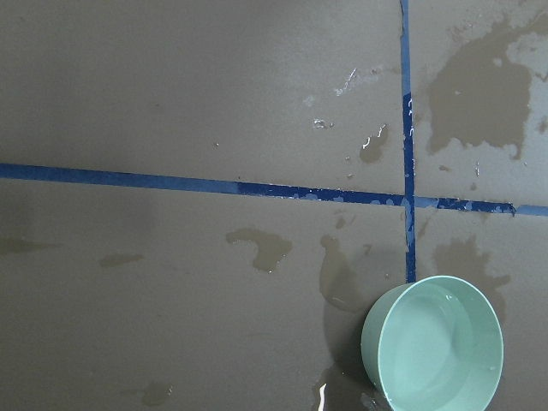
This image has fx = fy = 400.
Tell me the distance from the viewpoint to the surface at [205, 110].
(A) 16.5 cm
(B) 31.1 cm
(B)
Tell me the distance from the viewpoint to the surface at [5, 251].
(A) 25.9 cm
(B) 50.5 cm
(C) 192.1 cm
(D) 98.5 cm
(A)
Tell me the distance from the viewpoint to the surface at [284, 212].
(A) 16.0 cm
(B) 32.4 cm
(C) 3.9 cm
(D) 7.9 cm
(B)
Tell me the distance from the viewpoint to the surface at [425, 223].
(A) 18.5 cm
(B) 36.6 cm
(B)
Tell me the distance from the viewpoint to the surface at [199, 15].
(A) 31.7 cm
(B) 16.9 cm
(A)
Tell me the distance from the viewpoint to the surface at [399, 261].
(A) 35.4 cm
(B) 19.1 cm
(A)
